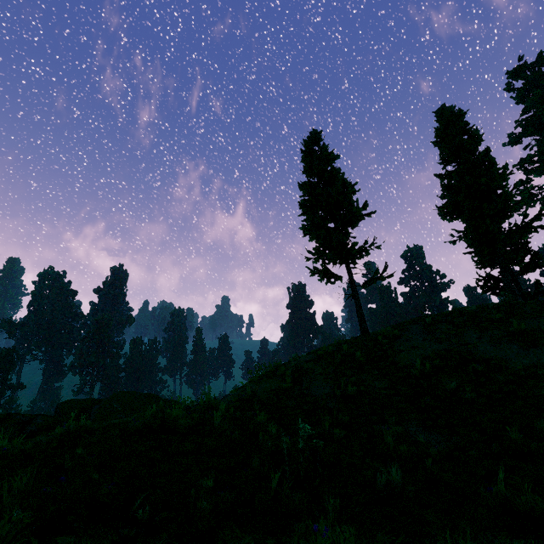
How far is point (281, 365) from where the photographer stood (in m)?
13.4

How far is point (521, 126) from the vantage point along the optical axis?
50.0 metres

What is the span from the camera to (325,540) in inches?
79.6

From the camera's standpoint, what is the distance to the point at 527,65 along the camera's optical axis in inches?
2082

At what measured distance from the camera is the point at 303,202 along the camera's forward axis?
19547mm

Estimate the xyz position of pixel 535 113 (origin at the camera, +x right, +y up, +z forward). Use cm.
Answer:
(4842, 2918, 5006)

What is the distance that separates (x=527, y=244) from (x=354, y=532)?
29.8m

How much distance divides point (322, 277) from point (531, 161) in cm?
5018

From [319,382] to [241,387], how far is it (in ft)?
12.6

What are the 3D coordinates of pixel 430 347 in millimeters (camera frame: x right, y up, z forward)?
(6047, -2869, 10375)

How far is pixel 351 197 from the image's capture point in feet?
56.7

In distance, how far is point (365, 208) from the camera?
1855cm

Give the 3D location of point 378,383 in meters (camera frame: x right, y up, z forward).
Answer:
(3.55, -3.71, 9.04)

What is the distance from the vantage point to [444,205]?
19656 millimetres

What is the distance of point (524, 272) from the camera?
22.2m
